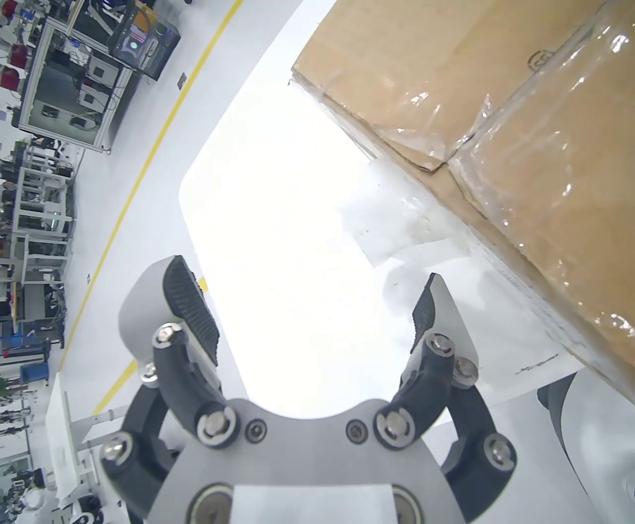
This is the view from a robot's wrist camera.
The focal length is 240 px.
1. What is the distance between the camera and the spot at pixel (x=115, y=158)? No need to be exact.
The spot at pixel (x=115, y=158) is at a depth of 260 cm.
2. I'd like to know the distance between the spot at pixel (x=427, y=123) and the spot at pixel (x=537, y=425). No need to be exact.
In the real scene, the spot at pixel (x=427, y=123) and the spot at pixel (x=537, y=425) are separated by 92 cm, point to point.
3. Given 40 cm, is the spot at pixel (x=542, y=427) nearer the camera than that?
No.
